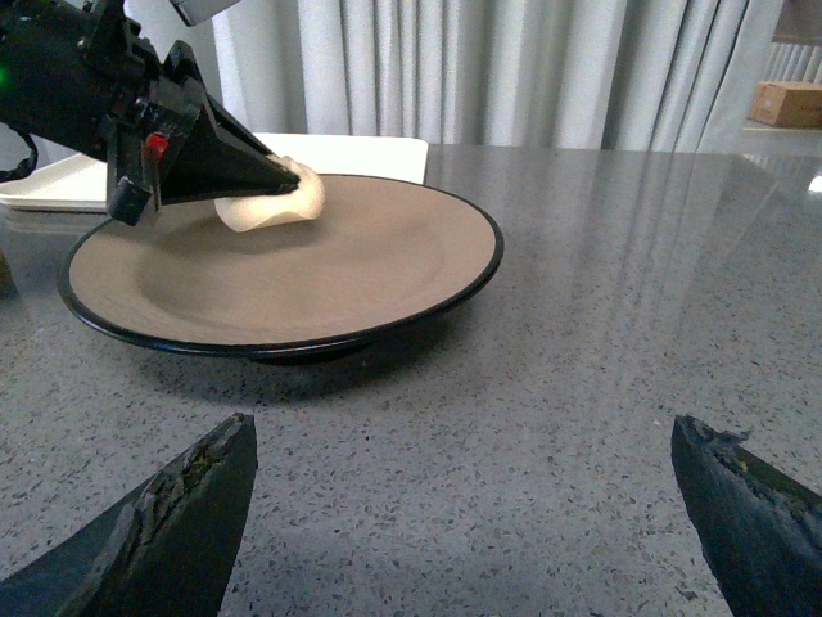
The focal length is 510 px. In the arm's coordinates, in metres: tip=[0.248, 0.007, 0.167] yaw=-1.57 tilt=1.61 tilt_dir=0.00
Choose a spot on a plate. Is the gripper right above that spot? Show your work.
Plate: at (394, 251)
Where the gripper would land: below the picture
Gap right in the picture: about -0.019 m
Gap up in the picture: about 0.219 m
Picture right, in the arm's axes = (cos(yaw), sin(yaw)) = (cos(-1.57), sin(-1.57)) = (0.001, -1.000)
Picture up, in the arm's axes = (-sin(yaw), cos(yaw)) = (1.000, 0.001)
Move = gap right * picture right + gap up * picture up = -0.019 * (0.001, -1.000) + 0.219 * (1.000, 0.001) = (0.219, 0.019) m
Target = tip + move = (0.248, 0.007) + (0.219, 0.019) = (0.467, 0.026) m
Distance to move = sqrt(0.219^2 + 0.019^2) = 0.220 m
Lined up (within 0.02 m)? 0.220 >= 0.02, so no
